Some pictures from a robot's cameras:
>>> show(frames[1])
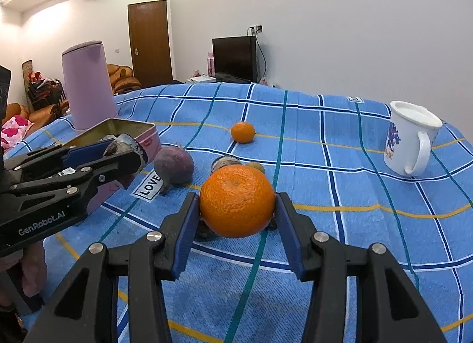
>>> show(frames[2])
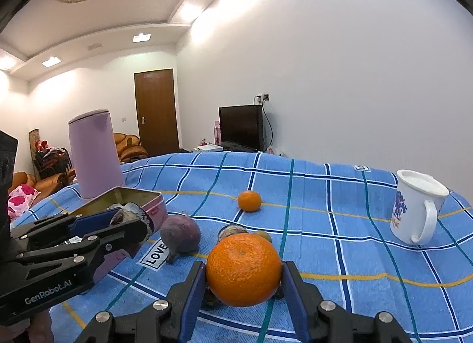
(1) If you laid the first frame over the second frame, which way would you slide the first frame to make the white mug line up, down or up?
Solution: Down.
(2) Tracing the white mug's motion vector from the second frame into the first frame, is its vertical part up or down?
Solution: Up.
